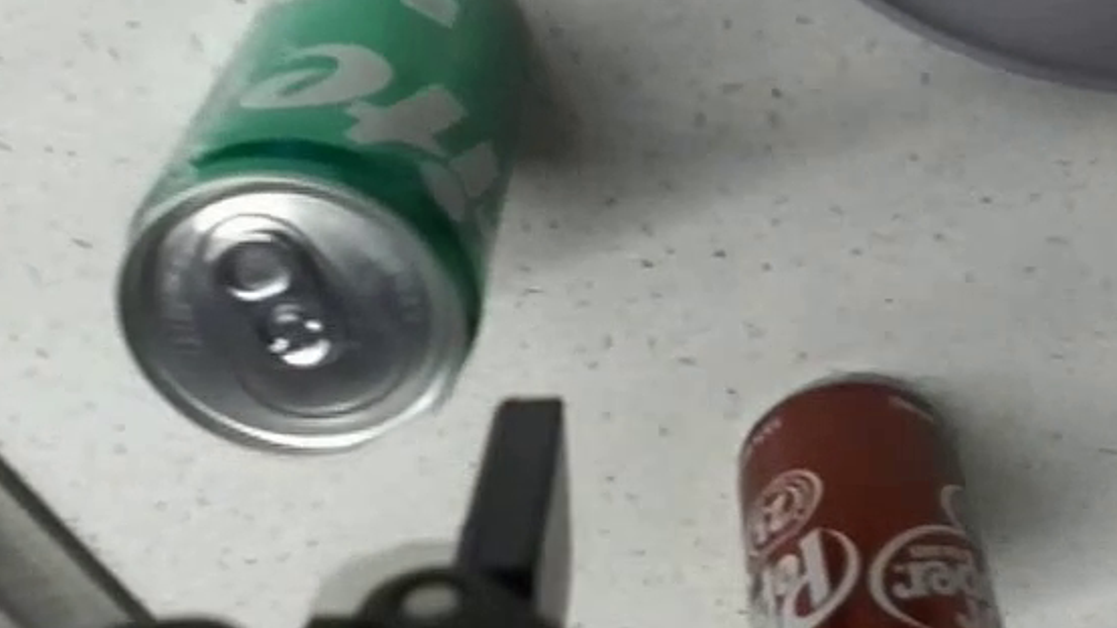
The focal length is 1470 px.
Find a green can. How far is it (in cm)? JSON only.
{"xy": [354, 97], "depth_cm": 23.7}
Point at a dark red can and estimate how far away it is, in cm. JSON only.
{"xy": [877, 554], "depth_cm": 31.6}
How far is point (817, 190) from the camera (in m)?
0.341
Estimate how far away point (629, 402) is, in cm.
37.4
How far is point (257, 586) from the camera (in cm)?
40.7
